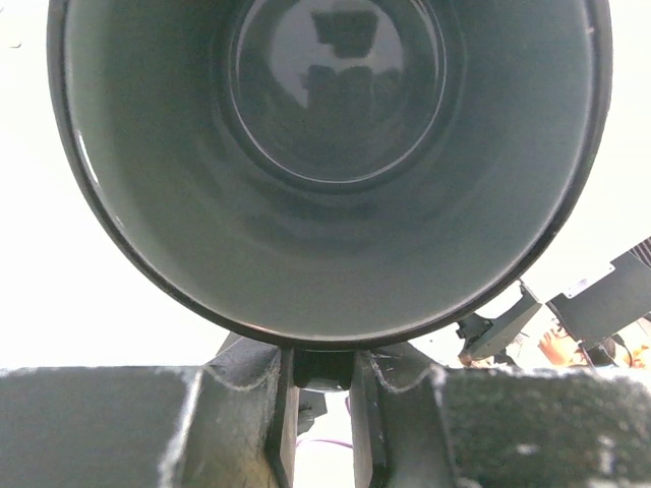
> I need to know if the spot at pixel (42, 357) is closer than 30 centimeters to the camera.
No.
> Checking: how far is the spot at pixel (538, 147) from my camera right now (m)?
~0.088 meters.
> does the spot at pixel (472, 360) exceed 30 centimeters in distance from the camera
Yes.
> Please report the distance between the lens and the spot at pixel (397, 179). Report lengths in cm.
~12.2 centimeters.
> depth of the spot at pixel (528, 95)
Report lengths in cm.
~9.1 centimeters.
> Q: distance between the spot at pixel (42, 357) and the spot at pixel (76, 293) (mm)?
~102 millimeters.
